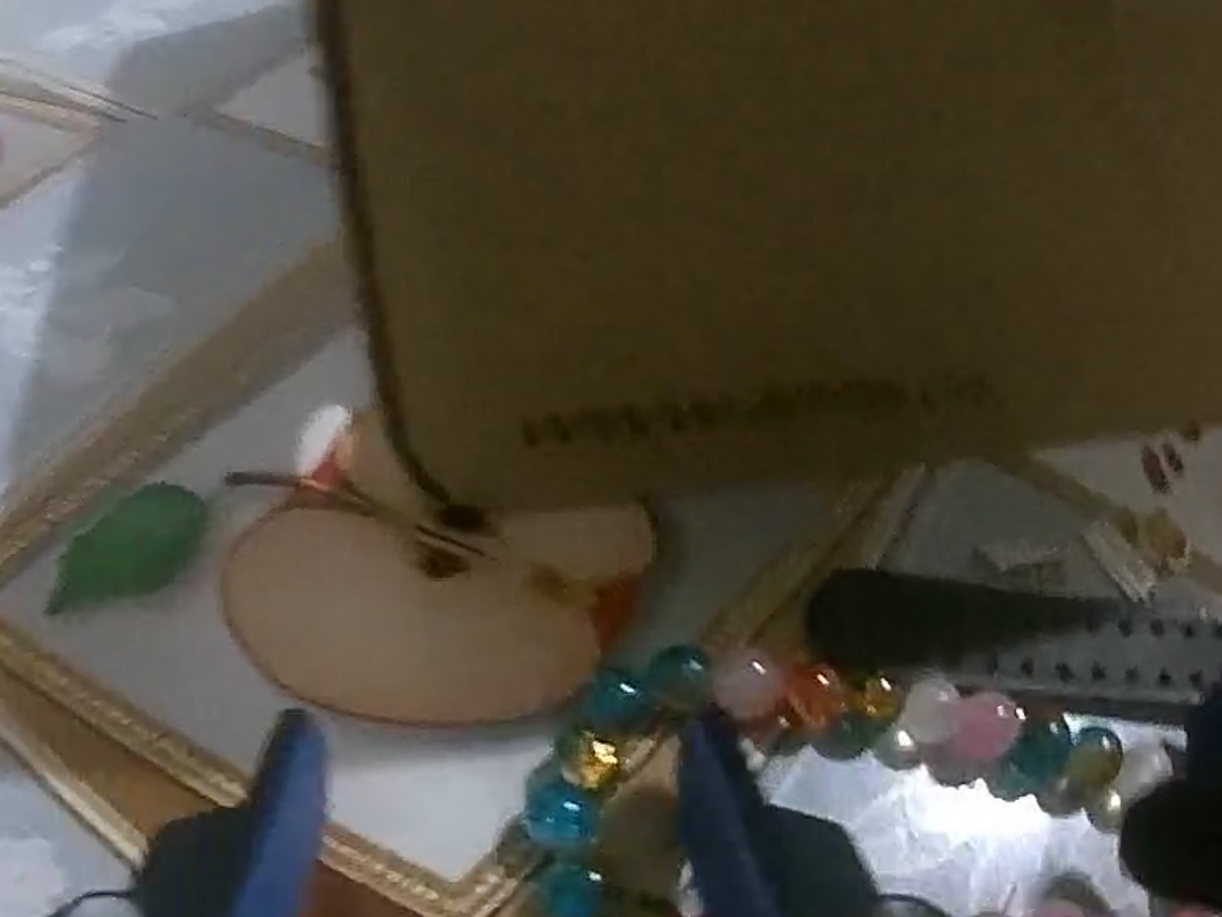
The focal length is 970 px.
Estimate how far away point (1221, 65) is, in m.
0.09
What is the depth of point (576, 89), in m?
0.09
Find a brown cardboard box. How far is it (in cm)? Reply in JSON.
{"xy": [834, 64], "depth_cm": 9.1}
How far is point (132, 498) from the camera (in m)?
0.16
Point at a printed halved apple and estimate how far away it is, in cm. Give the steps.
Position in the image: (377, 601)
Opposite edges: (250, 526), (607, 652)
Span in pixels = √((607 − 250)² + (652 − 526)²) = 379 px
Real span ≈ 6.2 cm
Distance = focal length × real span ÷ span in pixels = 970 × 6.2 ÷ 379 = 15.9 cm
